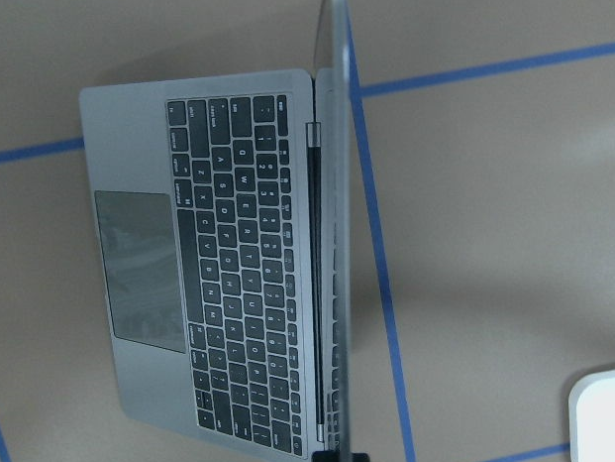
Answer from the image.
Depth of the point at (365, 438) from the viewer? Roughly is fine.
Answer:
0.46 metres
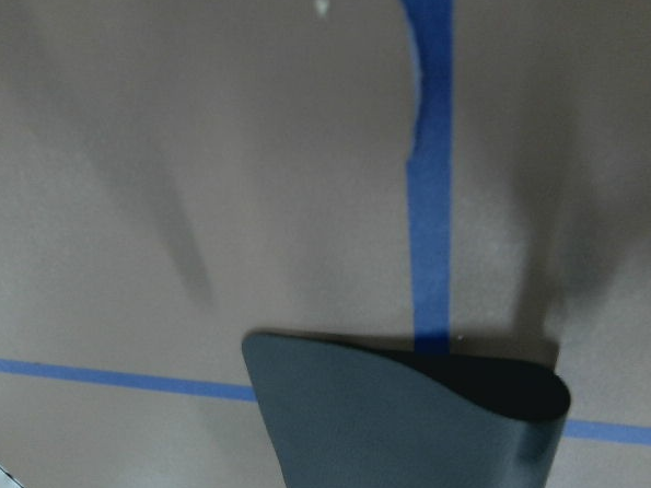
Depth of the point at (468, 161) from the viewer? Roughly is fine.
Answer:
0.12 metres
